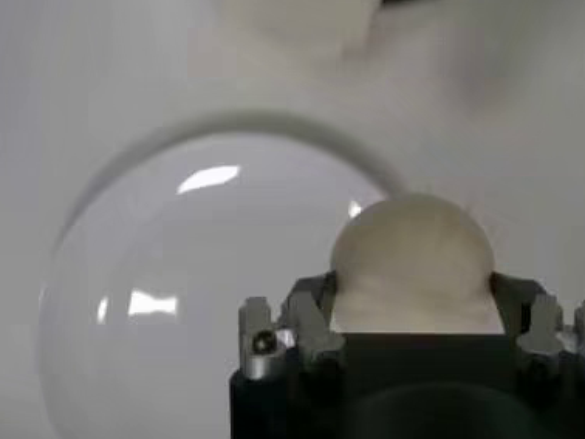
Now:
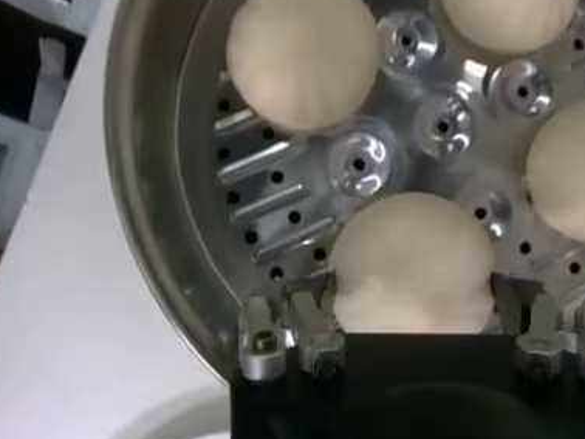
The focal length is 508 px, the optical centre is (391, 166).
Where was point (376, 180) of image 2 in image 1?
out of view
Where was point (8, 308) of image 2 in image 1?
out of view
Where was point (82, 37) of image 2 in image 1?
out of view
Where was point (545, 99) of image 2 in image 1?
out of view
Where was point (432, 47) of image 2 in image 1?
out of view
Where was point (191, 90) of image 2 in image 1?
out of view
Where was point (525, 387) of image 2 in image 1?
on the gripper
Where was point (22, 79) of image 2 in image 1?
out of view
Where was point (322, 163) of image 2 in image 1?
out of view
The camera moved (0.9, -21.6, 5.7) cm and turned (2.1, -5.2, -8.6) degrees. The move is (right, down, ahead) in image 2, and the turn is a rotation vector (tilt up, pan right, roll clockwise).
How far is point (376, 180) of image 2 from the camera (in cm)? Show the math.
Same point in image 1: out of view, so can't triangulate
Estimated depth ≈ 26.9 cm
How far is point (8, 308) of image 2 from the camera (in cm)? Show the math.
Same point in image 1: out of view, so can't triangulate
Estimated depth ≈ 38.2 cm
